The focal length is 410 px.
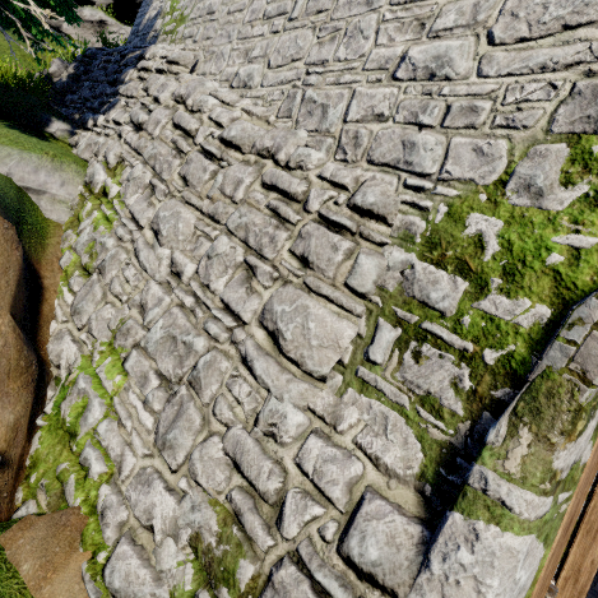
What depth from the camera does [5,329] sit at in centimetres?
503

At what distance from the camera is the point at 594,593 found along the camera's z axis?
596cm

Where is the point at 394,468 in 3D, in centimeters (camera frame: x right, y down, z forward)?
(68, 116, 294)

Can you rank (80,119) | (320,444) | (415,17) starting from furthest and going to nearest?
(80,119) → (415,17) → (320,444)

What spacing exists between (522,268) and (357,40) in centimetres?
332

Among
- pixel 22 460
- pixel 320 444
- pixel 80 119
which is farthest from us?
pixel 80 119

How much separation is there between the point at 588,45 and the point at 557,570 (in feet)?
12.5

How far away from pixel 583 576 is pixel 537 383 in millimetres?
1793

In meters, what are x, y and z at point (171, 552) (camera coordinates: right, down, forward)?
(-1.02, 2.05, 3.71)

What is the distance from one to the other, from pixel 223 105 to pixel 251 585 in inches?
225

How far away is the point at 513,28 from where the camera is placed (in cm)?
289

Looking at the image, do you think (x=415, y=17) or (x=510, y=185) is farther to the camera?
(x=415, y=17)

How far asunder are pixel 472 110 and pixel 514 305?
5.38ft

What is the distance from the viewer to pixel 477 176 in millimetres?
2911

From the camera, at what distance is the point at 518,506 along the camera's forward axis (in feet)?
7.18

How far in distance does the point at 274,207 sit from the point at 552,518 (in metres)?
3.39

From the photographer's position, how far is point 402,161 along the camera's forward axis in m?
3.48

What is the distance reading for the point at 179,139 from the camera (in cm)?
587

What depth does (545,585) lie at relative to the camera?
9.53ft

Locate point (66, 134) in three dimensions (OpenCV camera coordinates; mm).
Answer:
(-5396, -3908, 9765)

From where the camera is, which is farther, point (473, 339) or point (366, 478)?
point (366, 478)

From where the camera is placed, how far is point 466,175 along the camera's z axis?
2.99 meters

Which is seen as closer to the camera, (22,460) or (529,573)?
(529,573)
